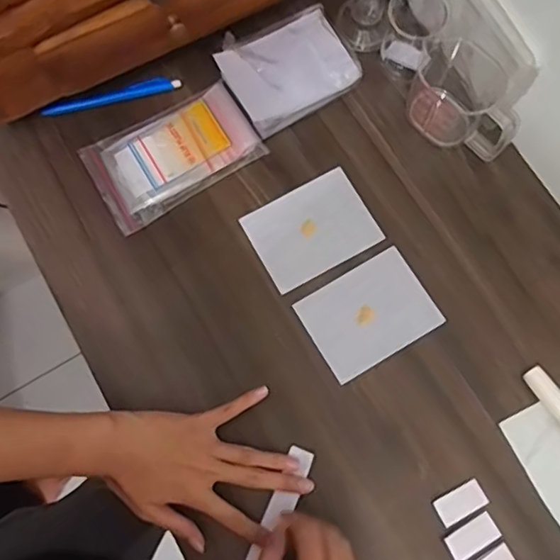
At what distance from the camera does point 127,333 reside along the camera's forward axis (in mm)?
519

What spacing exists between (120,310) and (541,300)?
389 mm

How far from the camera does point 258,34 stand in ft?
1.81

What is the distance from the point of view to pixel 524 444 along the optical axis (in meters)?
0.48

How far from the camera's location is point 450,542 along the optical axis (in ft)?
1.50

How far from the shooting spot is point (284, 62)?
50.4cm

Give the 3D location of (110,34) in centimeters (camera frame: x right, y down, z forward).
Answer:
(-14.7, -21.3, 48.7)

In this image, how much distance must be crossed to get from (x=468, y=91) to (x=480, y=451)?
0.34m

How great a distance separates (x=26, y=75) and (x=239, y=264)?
24.9 centimetres

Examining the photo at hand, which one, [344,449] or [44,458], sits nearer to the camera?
[44,458]

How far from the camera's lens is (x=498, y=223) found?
0.54 m

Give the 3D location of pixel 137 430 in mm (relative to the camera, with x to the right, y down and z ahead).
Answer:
(-108, 115, 429)

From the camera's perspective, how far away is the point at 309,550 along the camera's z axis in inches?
15.91

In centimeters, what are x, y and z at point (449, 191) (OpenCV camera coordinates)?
(16.3, -8.5, 53.8)

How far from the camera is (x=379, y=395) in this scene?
1.613 feet

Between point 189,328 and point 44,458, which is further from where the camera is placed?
point 189,328

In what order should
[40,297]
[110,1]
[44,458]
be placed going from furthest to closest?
[40,297] → [110,1] → [44,458]

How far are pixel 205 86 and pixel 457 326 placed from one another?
1.103 feet

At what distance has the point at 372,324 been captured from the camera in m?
0.51

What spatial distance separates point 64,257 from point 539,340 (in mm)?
442

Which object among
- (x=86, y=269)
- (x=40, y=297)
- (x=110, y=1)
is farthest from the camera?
(x=40, y=297)

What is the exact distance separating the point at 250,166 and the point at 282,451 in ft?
0.87
